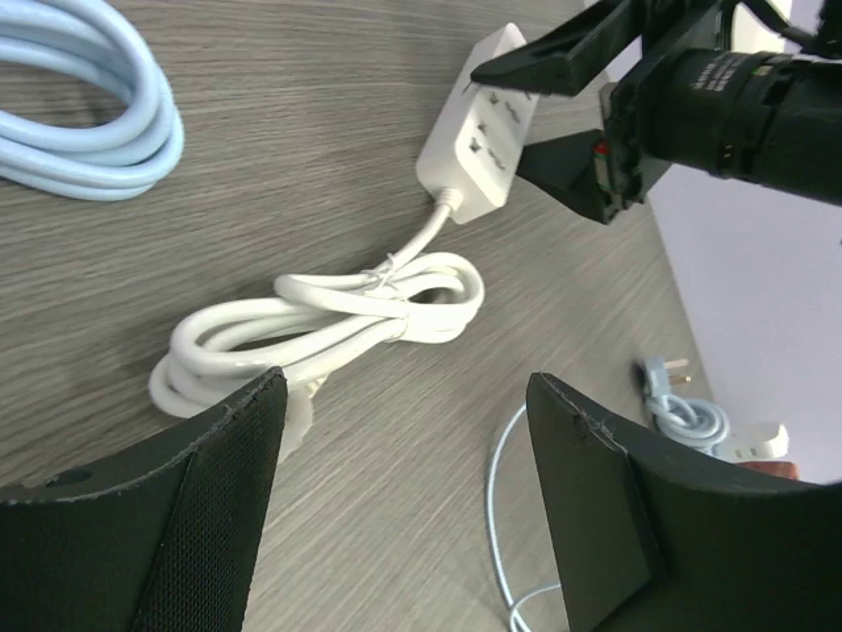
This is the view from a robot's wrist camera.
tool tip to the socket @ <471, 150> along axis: 178 mm
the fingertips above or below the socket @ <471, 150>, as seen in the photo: below
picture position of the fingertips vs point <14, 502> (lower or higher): higher
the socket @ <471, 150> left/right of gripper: right
